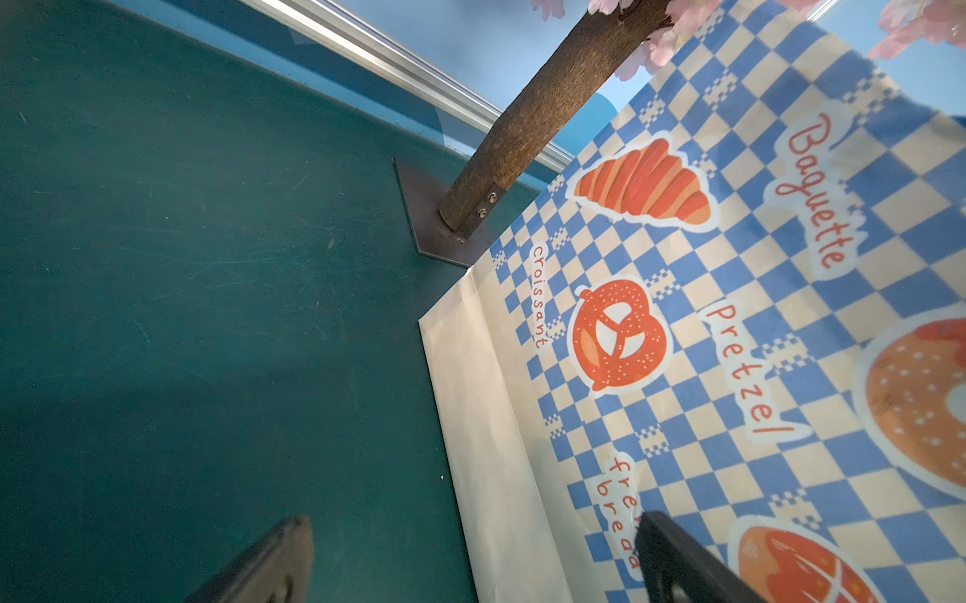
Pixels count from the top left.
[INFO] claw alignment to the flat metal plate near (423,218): left: 0.057 meters, up: 0.013 meters
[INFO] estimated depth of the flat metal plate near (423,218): 0.375 meters
